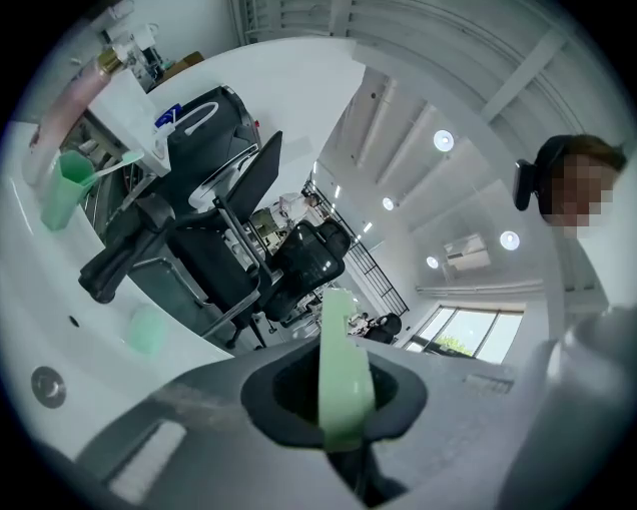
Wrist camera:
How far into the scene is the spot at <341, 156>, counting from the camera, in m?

Roughly 6.600 m from the viewpoint.

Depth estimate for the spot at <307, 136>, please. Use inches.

Roughly 75.2 in from the viewpoint.

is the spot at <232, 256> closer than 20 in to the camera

Nope

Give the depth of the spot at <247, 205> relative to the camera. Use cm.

Looks like 69.7 cm.

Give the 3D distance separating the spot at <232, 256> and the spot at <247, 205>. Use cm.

Somewhere around 34.0 cm.

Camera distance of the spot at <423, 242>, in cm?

Close to 573.5 cm.

